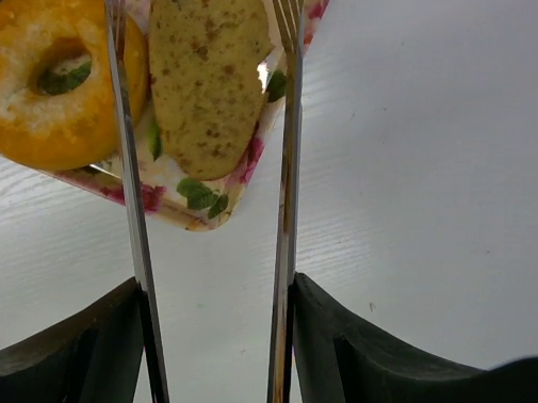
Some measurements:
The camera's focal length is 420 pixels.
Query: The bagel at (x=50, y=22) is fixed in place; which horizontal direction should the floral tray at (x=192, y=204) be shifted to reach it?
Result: left
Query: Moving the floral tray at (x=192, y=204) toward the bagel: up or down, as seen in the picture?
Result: up
